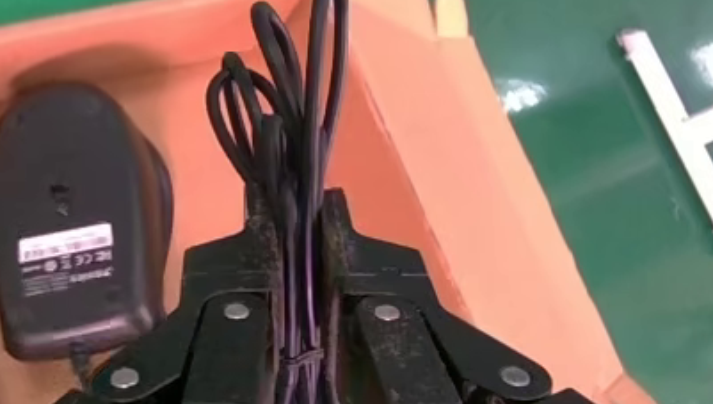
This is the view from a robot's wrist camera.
the spot at (123, 41) depth from viewpoint (centimetres): 30.8
nearer the camera, the spot at (152, 40) or the spot at (594, 143): spot at (152, 40)
the spot at (164, 141) camera range (centimetres): 34.2
the spot at (223, 203) observed depth (centimetres): 34.8
